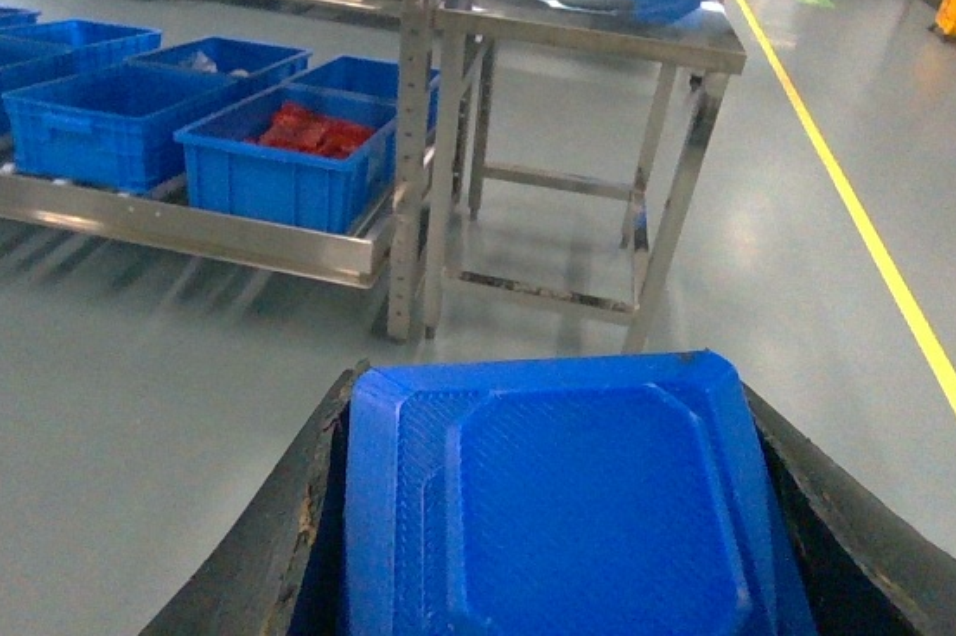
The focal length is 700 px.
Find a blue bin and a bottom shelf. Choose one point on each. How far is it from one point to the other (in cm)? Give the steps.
Blue bin: at (557, 498), depth ≈ 7.0 cm
Bottom shelf: at (159, 222), depth ≈ 139.5 cm
Gap across the image ≈ 63.2 cm
Depth gap = 139.5 - 7.0 = 132.5 cm
Total distance = √(gap across the image² + depth gap²) = √(63.2² + 132.5²) = 146.8 cm
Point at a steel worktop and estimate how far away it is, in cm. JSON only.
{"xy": [592, 6], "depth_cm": 136.9}
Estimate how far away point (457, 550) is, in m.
0.067
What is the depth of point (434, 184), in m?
1.431
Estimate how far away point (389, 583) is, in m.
0.069
